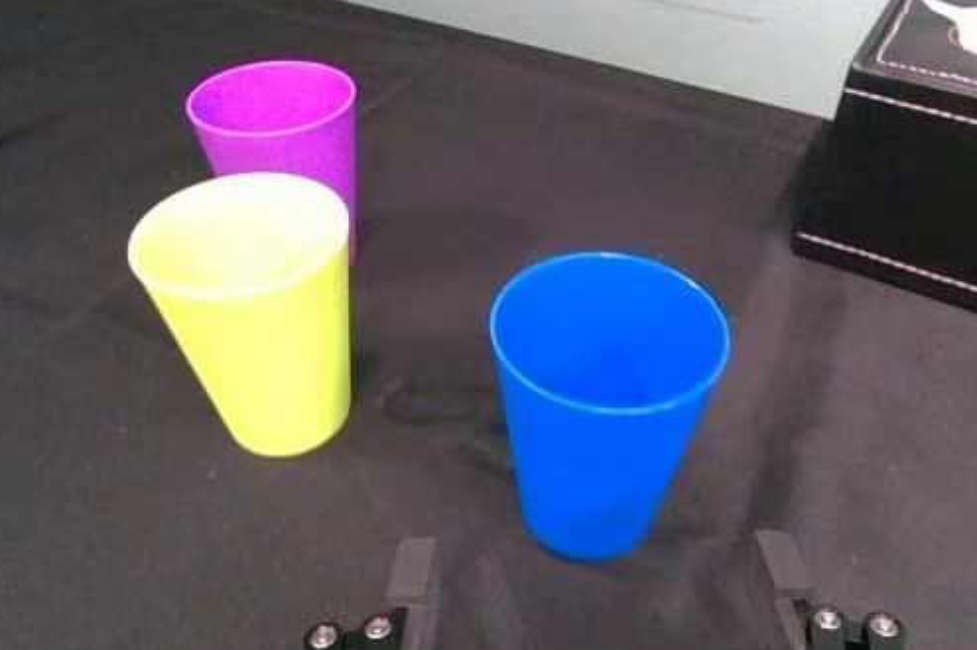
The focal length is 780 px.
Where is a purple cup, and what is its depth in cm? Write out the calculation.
Pixel: (278, 140)
Endpoints: (209, 162), (355, 162)
Span in the image = 355 − 209 = 146 px
Physical span ≈ 5.5 cm
Depth = focal length × physical span ÷ span in the image = 780 × 5.5 ÷ 146 = 29.4 cm
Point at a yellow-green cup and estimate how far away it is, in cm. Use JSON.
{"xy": [255, 308], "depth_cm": 21.7}
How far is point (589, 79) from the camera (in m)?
0.507
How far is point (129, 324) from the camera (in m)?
0.320
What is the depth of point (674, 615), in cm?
23.4
